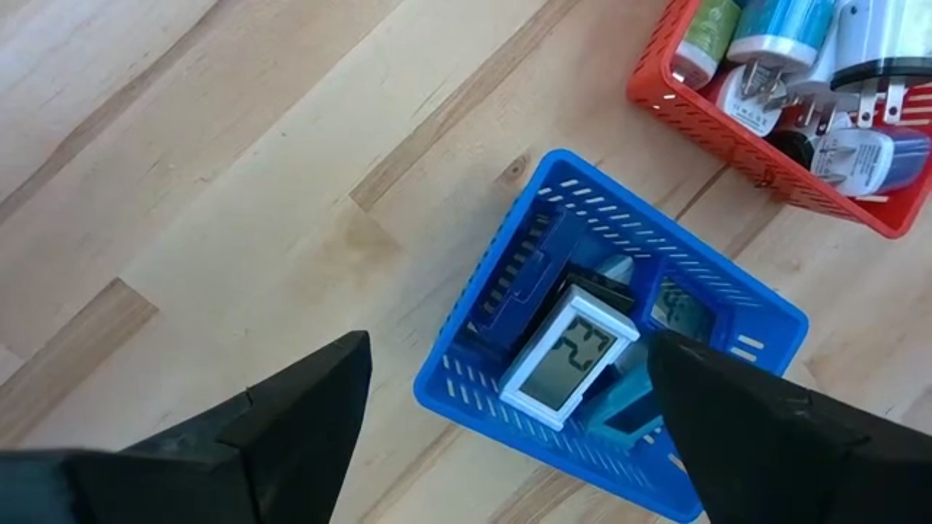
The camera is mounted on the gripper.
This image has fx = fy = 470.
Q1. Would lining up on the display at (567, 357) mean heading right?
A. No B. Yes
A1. B

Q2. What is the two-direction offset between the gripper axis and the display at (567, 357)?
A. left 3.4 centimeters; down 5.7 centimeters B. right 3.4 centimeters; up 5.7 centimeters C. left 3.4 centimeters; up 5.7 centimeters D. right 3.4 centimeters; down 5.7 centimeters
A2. D

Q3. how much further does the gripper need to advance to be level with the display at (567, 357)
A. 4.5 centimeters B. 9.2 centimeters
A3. B

